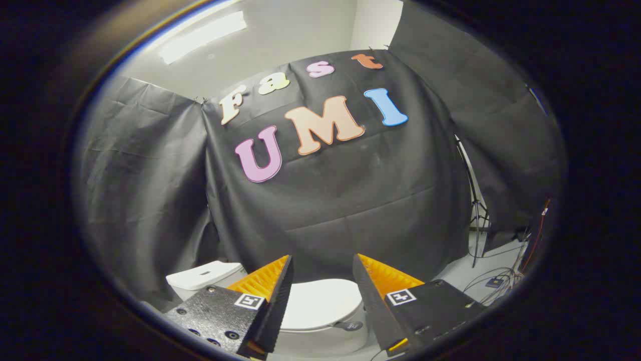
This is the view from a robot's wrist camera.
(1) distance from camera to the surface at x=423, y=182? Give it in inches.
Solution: Approx. 27.2 inches.
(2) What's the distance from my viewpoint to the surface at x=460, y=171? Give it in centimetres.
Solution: Approx. 69.6 centimetres.
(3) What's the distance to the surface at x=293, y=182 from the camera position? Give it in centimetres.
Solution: Approx. 77.2 centimetres.
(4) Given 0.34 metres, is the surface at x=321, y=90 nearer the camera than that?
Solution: Nope.
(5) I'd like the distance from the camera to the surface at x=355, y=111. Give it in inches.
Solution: Approx. 31.0 inches.
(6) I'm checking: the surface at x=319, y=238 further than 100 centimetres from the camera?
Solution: Nope.
